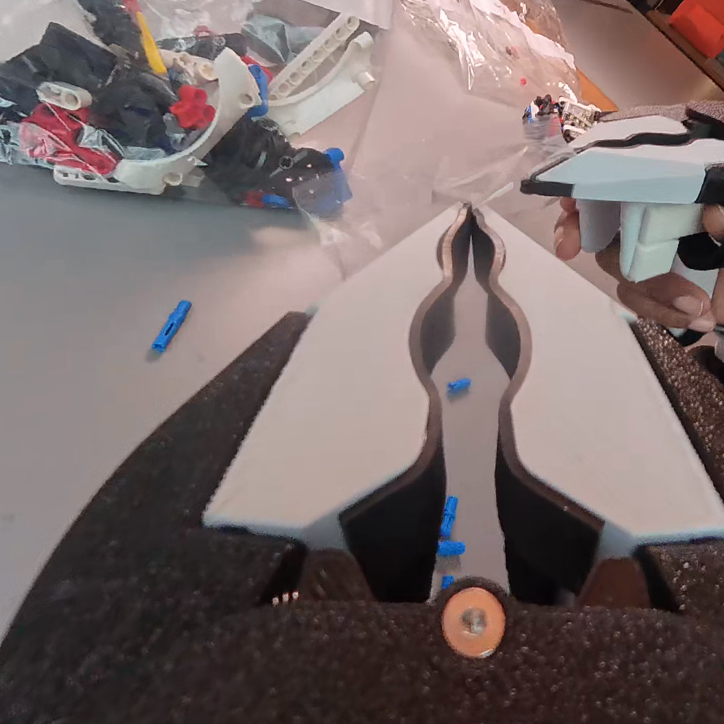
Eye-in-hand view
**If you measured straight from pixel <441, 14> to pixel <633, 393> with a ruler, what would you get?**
They're about 580 mm apart.

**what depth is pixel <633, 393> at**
77 mm, roughly.

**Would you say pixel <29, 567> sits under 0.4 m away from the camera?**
yes

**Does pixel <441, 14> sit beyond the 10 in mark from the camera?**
yes

